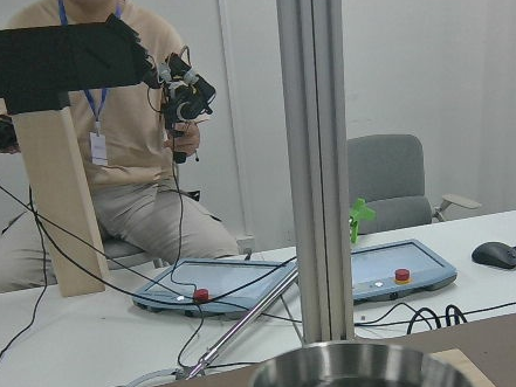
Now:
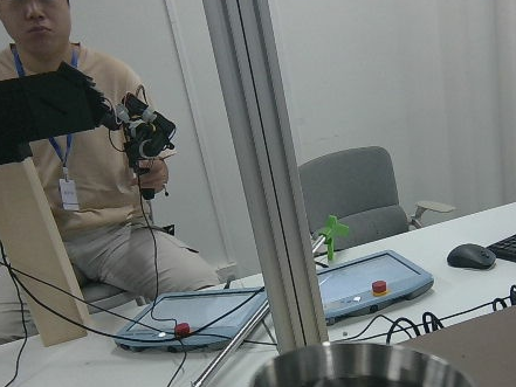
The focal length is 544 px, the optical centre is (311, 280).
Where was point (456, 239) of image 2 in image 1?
[483, 235]
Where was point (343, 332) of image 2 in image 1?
[361, 316]
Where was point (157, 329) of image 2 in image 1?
[176, 292]
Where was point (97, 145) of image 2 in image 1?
[132, 102]
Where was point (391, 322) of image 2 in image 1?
[413, 310]
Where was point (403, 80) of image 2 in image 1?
[442, 69]
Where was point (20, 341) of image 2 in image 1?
[39, 289]
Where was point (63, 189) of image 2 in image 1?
[94, 143]
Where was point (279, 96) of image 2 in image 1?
[334, 68]
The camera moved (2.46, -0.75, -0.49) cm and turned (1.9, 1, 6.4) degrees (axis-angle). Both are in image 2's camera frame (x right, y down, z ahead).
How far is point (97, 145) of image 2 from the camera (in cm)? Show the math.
Same point in image 1: (132, 102)
Lens distortion: small
With the camera's turn undone = (132, 102) rotated by (-1.9, -1, -6.4) degrees = (106, 142)
Disparity in x = 106 - 97 = 9 px, too small to triangulate
Depth ≈ 155.2 cm
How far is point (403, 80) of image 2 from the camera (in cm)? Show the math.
Same point in image 1: (442, 69)
Lens distortion: small
With the camera's turn undone = (442, 69) rotated by (-1.9, -1, -6.4) degrees = (408, 78)
Disparity in x = 408 - 403 = 5 px, too small to triangulate
Depth ≈ 266.3 cm
